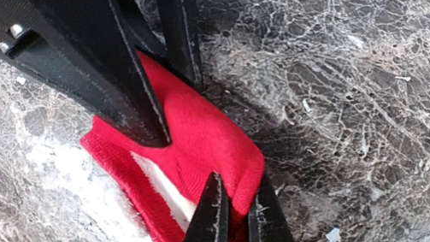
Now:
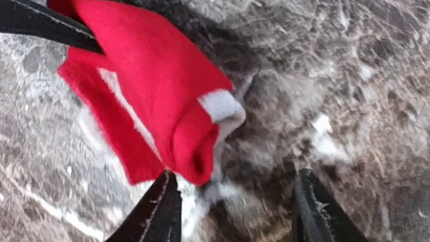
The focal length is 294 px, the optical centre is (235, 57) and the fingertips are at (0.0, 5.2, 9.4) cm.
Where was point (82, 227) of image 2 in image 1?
out of view
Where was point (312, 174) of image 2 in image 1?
out of view
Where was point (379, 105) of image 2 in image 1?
[382, 221]
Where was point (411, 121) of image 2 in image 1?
[405, 234]
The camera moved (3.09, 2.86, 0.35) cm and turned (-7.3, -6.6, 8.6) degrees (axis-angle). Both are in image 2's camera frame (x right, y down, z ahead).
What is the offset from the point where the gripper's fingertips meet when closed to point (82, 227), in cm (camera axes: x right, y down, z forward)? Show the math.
Same point in image 1: out of view, so can't triangulate
Estimated depth ≈ 11.0 cm
Right of the camera ≈ -7.2 cm
Down from the camera ≈ 8.0 cm
Offset = (right, down, depth) - fingertips = (-7.2, 8.0, 11.0) - (0.0, 5.2, 9.4) = (-7.2, 2.8, 1.6) cm
Is that point where the fingertips would close? no
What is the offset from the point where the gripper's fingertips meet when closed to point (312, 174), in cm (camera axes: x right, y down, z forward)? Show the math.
Same point in image 1: out of view, so can't triangulate
Estimated depth ≈ 8.4 cm
Right of the camera ≈ 2.4 cm
Down from the camera ≈ 3.6 cm
Offset = (right, down, depth) - fingertips = (2.4, 3.6, 8.4) - (0.0, 5.2, 9.4) = (2.4, -1.6, -1.0) cm
Is that point where the fingertips would close? maybe
